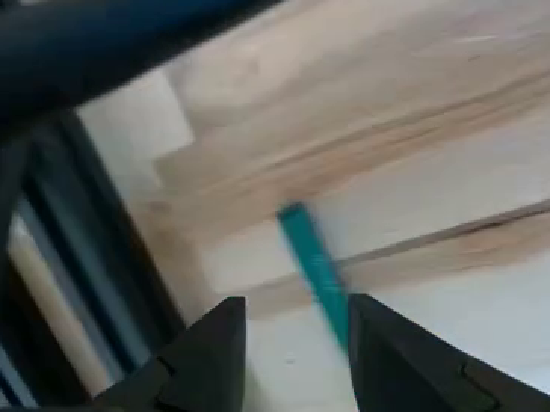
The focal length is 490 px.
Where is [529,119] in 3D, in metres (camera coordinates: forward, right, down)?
(0.108, 0.055, -0.018)

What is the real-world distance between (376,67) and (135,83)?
6.4 centimetres

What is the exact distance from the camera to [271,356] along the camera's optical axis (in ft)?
0.490

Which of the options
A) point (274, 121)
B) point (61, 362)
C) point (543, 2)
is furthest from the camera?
point (61, 362)

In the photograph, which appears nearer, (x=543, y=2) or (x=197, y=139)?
(x=543, y=2)

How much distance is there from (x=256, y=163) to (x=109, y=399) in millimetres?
81

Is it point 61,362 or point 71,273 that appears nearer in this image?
point 71,273

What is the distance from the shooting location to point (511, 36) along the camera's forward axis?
0.344 ft

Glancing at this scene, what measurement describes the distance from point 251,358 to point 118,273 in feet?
0.160

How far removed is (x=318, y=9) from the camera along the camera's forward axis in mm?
114

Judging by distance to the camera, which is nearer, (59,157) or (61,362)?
(59,157)

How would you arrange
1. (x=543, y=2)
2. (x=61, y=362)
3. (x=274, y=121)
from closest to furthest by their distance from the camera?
(x=543, y=2) < (x=274, y=121) < (x=61, y=362)

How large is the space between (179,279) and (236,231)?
0.089 ft

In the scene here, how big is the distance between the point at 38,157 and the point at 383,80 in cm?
9.3

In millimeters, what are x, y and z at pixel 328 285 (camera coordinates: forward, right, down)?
(134, 15, 22)

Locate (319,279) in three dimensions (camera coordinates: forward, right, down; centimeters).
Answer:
(13.5, 1.2, 2.1)

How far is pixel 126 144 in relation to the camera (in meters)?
0.140

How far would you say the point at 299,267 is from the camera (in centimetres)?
13.7

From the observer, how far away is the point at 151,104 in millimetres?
134

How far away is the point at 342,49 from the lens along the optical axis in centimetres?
11.5

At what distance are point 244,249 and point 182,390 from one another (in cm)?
7.8

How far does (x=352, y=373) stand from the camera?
0.320ft

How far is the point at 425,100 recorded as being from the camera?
0.372 ft
